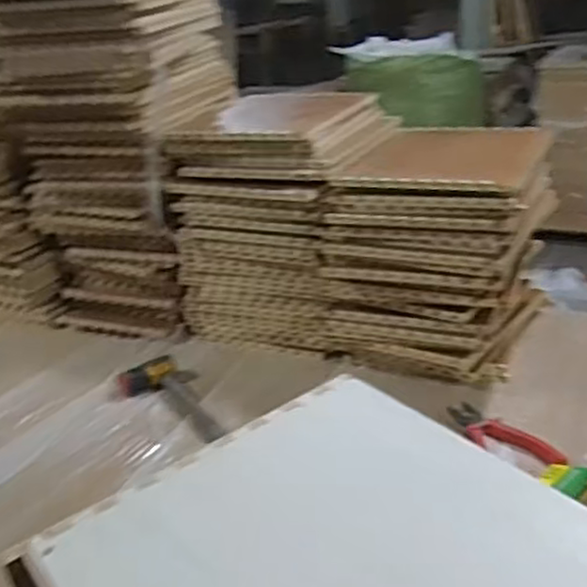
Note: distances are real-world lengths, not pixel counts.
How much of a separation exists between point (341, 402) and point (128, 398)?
77.9 cm

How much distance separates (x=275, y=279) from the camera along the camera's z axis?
4.109 feet

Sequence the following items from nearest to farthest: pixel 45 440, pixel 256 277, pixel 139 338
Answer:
1. pixel 45 440
2. pixel 256 277
3. pixel 139 338

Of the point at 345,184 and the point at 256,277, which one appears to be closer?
the point at 345,184

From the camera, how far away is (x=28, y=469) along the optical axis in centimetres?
106.6

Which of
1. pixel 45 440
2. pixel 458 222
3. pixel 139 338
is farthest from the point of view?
pixel 139 338

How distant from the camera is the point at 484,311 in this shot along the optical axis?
109.7 cm

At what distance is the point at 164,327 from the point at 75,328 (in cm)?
21.0

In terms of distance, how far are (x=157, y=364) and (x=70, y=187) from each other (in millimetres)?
372

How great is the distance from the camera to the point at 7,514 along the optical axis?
95.6 centimetres

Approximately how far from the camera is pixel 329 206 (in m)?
1.099

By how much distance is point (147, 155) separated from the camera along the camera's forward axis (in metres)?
1.240

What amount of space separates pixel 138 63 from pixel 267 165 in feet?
0.812

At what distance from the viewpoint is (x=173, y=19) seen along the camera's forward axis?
1.248m

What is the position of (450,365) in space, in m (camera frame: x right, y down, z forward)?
(0.248, 0.114, 1.119)

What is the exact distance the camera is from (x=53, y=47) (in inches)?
45.47

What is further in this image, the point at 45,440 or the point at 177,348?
the point at 177,348

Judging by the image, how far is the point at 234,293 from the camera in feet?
4.279

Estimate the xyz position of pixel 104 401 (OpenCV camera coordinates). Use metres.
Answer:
(-0.322, 0.185, 1.232)

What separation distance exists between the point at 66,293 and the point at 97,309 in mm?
74

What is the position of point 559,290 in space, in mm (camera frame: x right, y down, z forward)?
(939, -12, 2490)

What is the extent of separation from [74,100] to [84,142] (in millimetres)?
89
